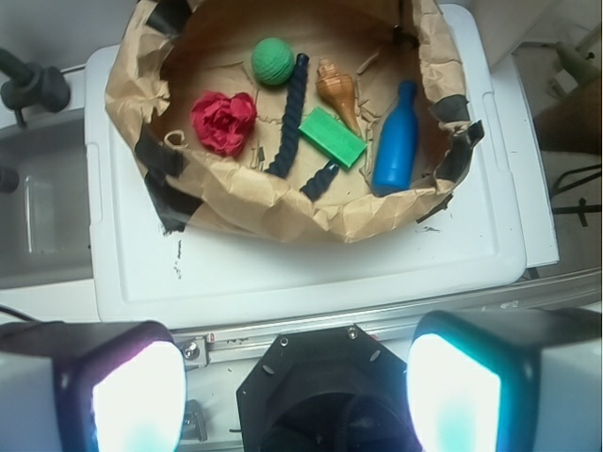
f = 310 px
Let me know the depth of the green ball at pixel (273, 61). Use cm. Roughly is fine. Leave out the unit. 28
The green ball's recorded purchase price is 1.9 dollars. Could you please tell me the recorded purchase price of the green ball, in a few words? 1.9 dollars
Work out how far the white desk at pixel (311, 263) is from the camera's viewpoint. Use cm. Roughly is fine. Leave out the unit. 30
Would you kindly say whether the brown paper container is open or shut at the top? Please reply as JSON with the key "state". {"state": "open"}
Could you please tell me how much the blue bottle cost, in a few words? Sorry, the photo can't show that.
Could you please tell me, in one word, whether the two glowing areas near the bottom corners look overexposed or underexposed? Overexposed
